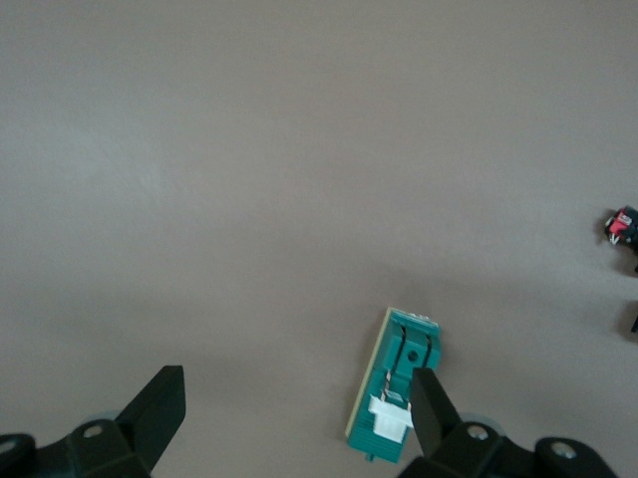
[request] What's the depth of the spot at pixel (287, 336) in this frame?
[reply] 348 mm
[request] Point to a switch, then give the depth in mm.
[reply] (394, 388), 304 mm
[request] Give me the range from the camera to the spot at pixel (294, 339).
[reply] 348 mm
